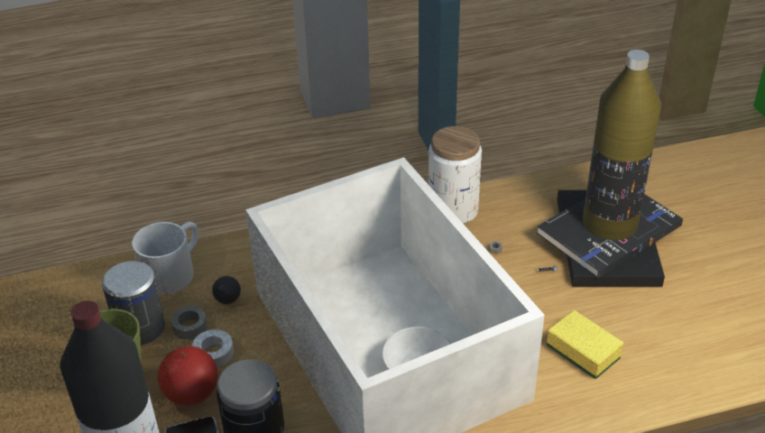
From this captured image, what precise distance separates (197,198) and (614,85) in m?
1.790

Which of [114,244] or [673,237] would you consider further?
[114,244]

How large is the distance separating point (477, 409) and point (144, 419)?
0.434m

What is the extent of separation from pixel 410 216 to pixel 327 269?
0.157 metres

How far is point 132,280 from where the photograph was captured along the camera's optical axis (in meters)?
1.441

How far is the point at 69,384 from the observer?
45.07 inches

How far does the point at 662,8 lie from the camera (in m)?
3.809

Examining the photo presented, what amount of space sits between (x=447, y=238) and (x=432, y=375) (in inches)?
10.60

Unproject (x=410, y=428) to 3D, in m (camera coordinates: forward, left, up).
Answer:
(1.300, -0.037, -0.274)

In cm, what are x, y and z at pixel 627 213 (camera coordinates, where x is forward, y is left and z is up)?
(155.8, -37.8, 0.5)

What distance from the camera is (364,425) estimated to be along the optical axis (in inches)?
49.12

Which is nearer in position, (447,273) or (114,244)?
(447,273)

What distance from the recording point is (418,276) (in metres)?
1.590

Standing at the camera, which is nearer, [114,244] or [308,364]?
[308,364]

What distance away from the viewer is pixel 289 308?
1411 millimetres

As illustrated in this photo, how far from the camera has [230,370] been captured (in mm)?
1322

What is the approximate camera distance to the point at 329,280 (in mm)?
1587
